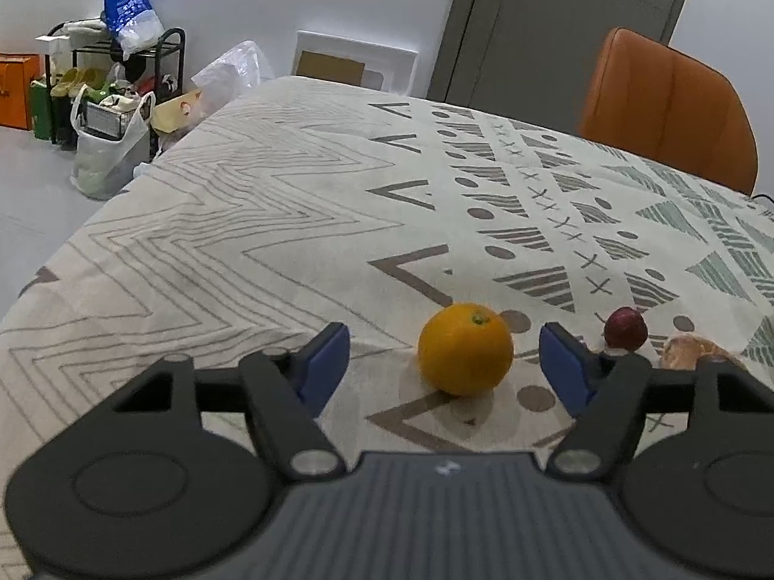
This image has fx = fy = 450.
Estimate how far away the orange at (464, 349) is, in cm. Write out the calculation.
Real size ~ 3.7 cm
Endpoints: (418, 349), (513, 349)
Size in the image = 513 - 418 = 95 px
Distance = focal length * real size / size in the image = 450 * 3.7 / 95 = 17.5 cm
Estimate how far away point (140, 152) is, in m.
1.268
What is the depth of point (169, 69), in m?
1.430
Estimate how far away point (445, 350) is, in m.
0.162
